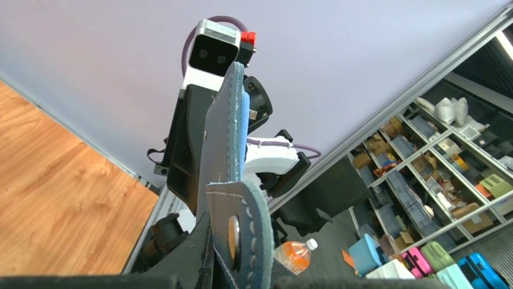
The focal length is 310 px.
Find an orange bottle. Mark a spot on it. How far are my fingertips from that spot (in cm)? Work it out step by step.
Where the fingertips would meet: at (226, 217), depth ≈ 14.9 cm
Orange bottle: at (291, 254), depth ≈ 95.2 cm
Forward = object depth - fingertip depth = 95.2 - 14.9 = 80.3 cm
Right of the fingertips ≈ 19.5 cm
Down from the fingertips ≈ 21.3 cm
Distance = sqrt(forward^2 + right^2 + down^2) = sqrt(80.3^2 + 19.5^2 + 21.3^2) = 85.3 cm
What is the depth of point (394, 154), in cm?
574.5
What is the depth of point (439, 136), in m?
4.948
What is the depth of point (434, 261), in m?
3.898
